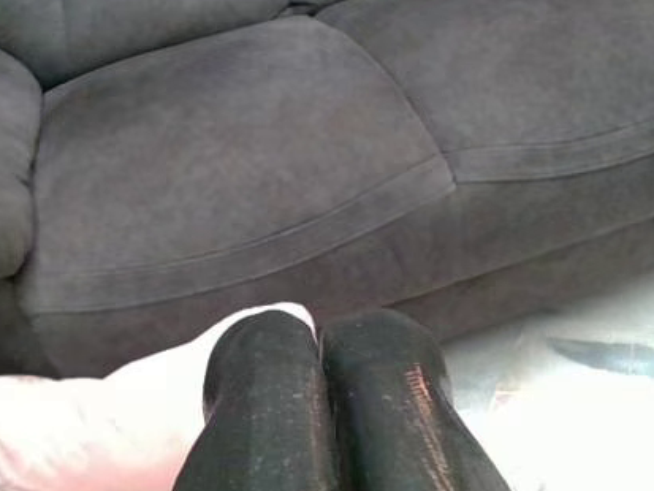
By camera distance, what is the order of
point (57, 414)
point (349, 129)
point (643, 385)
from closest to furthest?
point (57, 414) < point (349, 129) < point (643, 385)

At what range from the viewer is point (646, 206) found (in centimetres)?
84.8

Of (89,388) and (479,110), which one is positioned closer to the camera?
(89,388)

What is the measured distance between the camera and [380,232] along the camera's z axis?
723mm

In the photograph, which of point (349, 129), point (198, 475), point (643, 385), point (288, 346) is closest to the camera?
point (198, 475)

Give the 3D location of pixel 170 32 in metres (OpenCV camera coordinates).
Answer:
(-0.249, -0.335, 1.012)

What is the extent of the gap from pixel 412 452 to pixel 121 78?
938 millimetres

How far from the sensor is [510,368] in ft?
3.221

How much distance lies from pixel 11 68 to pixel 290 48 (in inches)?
16.04

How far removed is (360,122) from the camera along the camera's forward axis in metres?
0.753

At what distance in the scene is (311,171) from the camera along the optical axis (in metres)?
0.708

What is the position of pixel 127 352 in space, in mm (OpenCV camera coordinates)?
(-221, 118, 680)

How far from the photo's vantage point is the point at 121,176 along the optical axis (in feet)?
2.331

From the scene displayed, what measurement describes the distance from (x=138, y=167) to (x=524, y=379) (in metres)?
0.636

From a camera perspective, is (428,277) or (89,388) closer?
(89,388)

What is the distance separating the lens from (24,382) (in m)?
0.644

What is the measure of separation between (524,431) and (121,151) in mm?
657

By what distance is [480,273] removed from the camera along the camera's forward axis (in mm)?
821

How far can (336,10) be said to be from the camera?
3.407 feet

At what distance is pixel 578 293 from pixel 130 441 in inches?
26.41

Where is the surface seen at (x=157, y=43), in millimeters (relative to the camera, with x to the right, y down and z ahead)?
(-270, -319, 1014)

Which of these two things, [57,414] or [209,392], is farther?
[57,414]

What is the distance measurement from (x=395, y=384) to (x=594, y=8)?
35.90 inches
